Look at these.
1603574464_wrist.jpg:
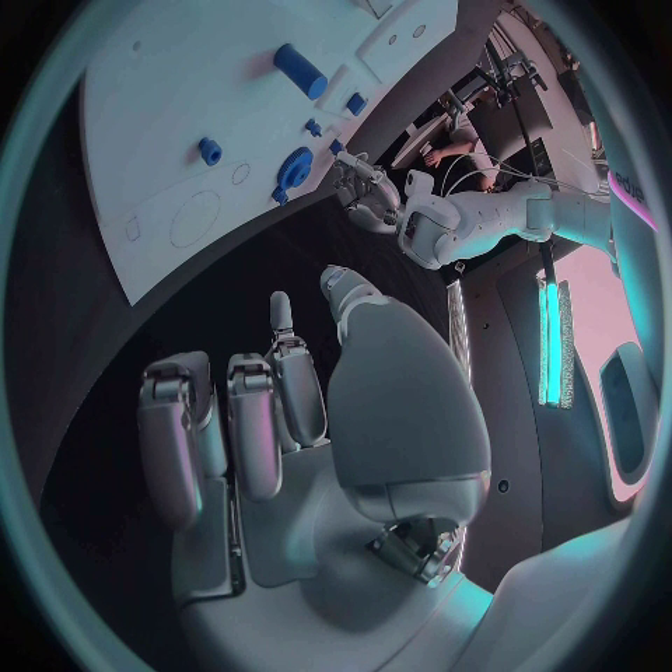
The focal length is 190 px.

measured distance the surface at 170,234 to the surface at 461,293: 3.2 metres
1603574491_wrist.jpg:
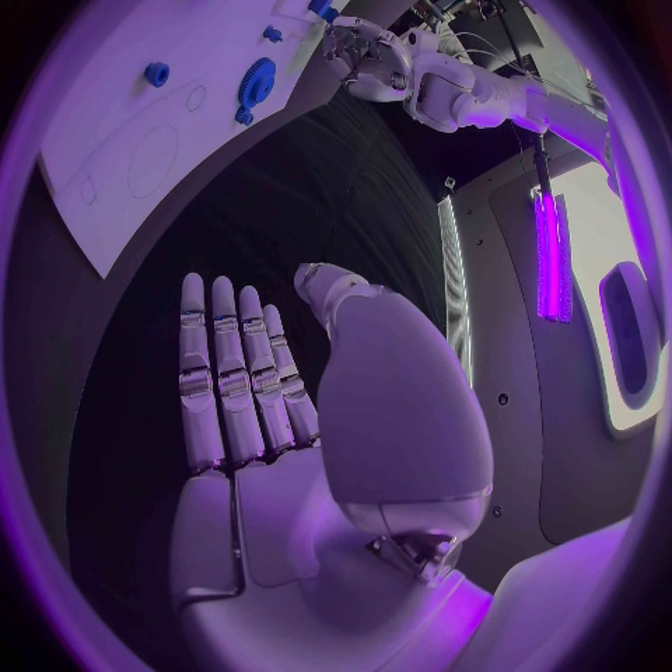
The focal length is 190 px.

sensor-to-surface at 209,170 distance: 0.2 metres
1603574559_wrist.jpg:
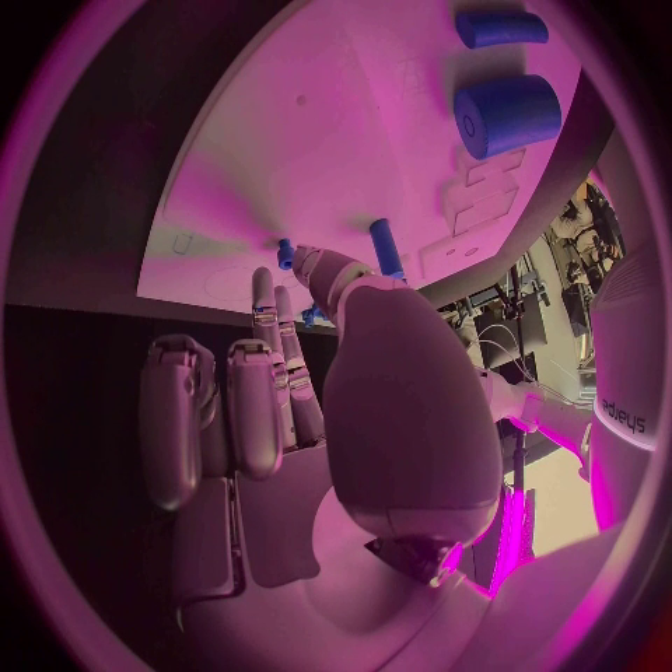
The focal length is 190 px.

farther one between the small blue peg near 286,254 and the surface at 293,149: the small blue peg near 286,254
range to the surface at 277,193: 0.1 metres
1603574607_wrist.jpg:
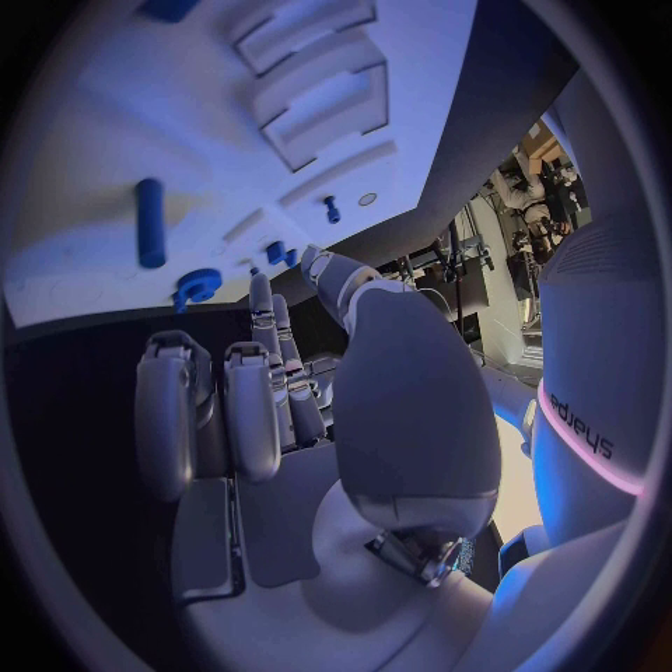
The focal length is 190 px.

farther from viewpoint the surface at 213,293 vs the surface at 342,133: the surface at 213,293
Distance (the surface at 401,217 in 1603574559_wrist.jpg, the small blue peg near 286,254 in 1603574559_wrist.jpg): 0.1 metres
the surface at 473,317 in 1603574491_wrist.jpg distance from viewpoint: 1.6 metres
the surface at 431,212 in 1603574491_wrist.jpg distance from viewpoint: 2.1 metres
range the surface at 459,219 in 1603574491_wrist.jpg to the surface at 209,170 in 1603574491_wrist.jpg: 2.9 metres
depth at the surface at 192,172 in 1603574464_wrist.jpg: 0.1 metres
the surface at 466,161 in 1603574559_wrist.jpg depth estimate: 0.1 metres
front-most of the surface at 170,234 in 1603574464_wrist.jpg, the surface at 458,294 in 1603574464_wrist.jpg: the surface at 170,234 in 1603574464_wrist.jpg
